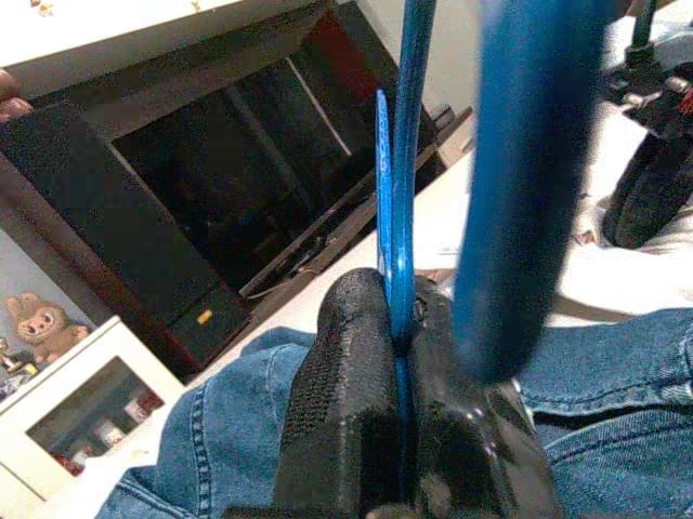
Q: Tell me how much more distant pixel column 47, row 336 is than pixel column 105, row 437. Measure in centimetres. Number only.
A: 18.0
Q: So which is further, pixel column 648, row 396 or pixel column 676, row 162?
A: pixel column 676, row 162
Q: Of pixel column 615, row 270 and pixel column 481, row 370, which is a longer way from the camera?
A: pixel column 615, row 270
Q: From the camera, how far is pixel column 282, row 461 (centimetres)? Number only.
A: 6.1
Q: dist pixel column 676, row 162 to pixel column 481, row 370 (centimetres)? Number only.
A: 25.7
